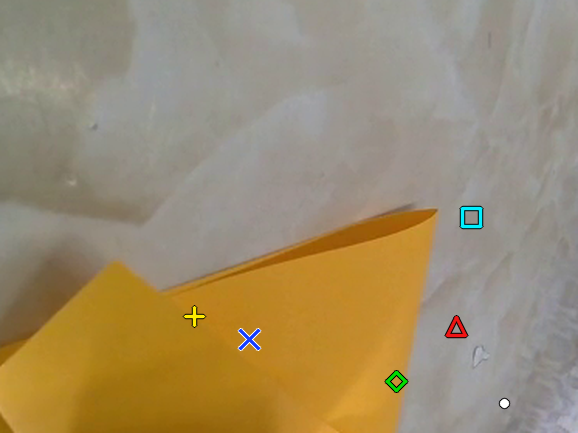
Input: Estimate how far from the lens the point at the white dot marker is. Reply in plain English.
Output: Relative to the camera, the point at the white dot marker sits at a depth of 0.215 m.
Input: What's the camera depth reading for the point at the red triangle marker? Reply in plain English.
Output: Seen from the camera, the point at the red triangle marker lies at a depth of 0.151 m.
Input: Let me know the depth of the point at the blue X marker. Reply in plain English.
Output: In camera coordinates, the point at the blue X marker has a depth of 0.082 m.
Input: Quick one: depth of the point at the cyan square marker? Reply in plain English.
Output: In camera coordinates, the point at the cyan square marker has a depth of 0.140 m.
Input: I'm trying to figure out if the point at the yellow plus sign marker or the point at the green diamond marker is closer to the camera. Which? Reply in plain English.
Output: Of the point at the yellow plus sign marker and the point at the green diamond marker, nearest the camera position is the point at the yellow plus sign marker.
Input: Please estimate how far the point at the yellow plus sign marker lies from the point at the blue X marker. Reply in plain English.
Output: Going straight from the point at the yellow plus sign marker to the point at the blue X marker covers 0.013 m.
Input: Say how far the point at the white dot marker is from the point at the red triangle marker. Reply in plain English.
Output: The point at the red triangle marker lies at a distance from the point at the white dot marker of about 0.083 m.
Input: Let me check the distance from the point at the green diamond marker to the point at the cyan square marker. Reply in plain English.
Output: The Euclidean distance from the point at the green diamond marker to the point at the cyan square marker measures 0.043 m.
